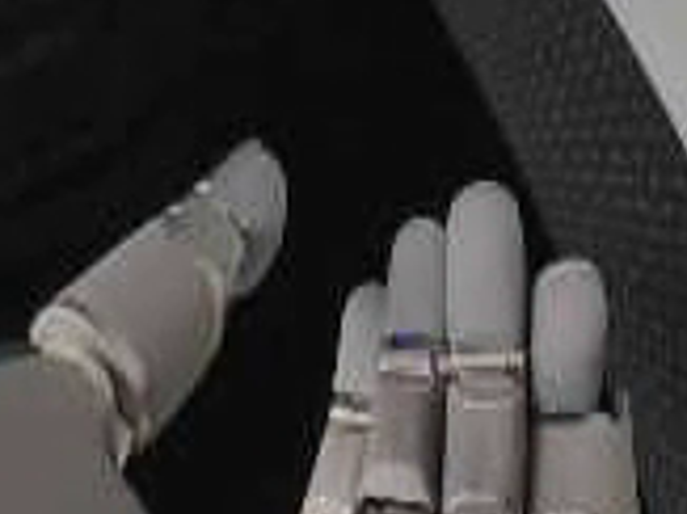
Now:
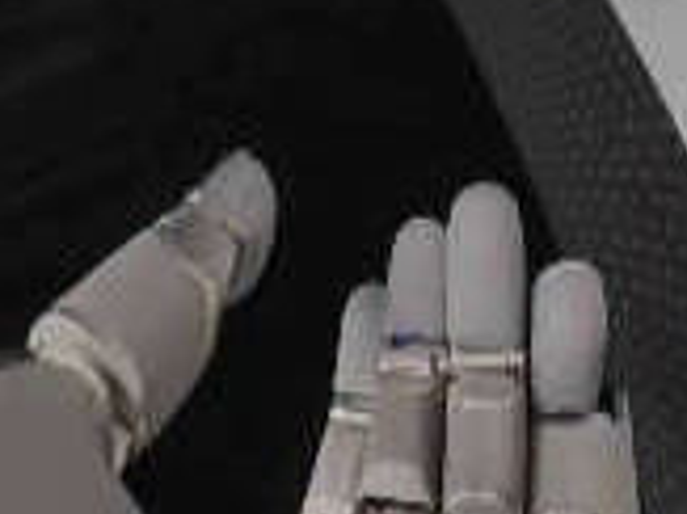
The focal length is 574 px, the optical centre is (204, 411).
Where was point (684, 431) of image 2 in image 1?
[655, 343]
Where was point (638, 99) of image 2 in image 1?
[585, 11]
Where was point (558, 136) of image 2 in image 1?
[514, 68]
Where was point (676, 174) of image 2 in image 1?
[627, 80]
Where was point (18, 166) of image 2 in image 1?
out of view
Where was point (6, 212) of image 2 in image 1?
out of view
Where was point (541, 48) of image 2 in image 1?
out of view
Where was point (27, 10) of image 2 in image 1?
out of view
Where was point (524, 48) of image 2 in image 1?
out of view
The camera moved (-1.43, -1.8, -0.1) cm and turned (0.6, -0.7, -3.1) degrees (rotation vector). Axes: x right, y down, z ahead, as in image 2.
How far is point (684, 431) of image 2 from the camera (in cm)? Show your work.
In image 1: (655, 343)
Lens distortion: too large to triangulate
Depth by eye ~ 20.1 cm
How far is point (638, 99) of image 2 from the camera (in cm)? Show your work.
In image 1: (585, 11)
Lens distortion: too large to triangulate
Depth by eye ~ 18.9 cm
